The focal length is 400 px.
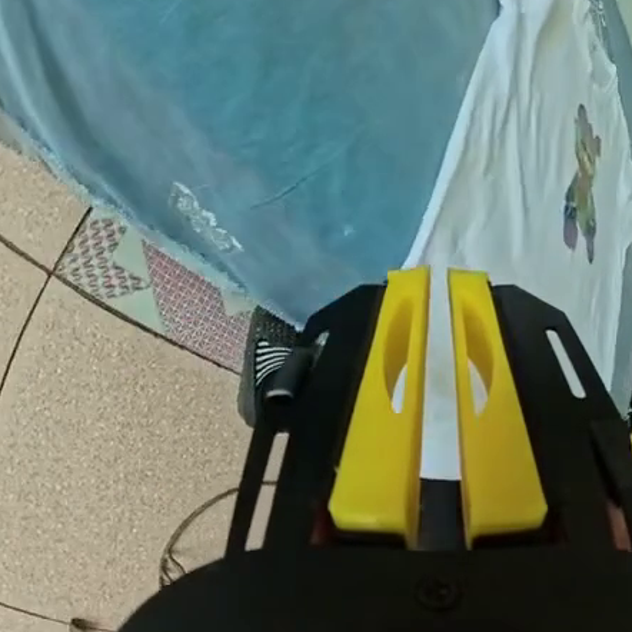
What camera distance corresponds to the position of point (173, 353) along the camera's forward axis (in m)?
1.019

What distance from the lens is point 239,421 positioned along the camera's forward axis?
1.133 metres

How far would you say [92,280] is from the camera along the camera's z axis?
88.3cm

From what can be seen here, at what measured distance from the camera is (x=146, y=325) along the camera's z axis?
0.972 m

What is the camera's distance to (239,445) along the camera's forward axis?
113.2 cm

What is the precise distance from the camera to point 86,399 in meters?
0.905

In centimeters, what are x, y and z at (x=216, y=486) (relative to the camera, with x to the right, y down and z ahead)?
(-30.5, 48.2, 111.4)

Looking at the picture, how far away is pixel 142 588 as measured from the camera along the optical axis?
3.248ft

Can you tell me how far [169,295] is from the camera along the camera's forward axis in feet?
3.264

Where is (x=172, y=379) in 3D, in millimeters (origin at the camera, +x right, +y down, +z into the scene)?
(-374, 162, 1024)

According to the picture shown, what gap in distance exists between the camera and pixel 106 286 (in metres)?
0.904
